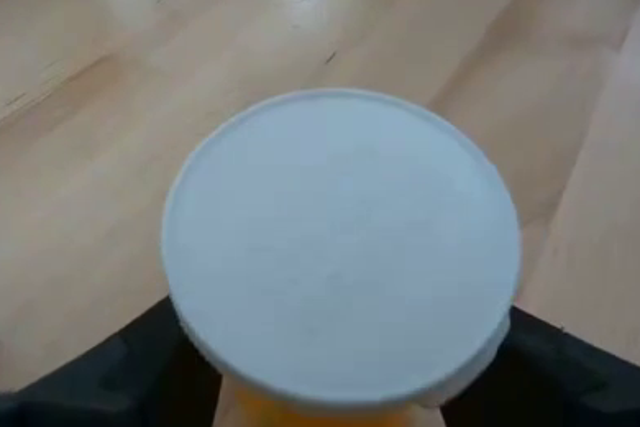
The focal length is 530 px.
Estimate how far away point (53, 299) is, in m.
0.149
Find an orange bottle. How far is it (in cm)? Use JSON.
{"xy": [342, 271], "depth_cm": 6.1}
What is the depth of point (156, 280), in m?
0.152
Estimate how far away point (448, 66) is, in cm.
22.1
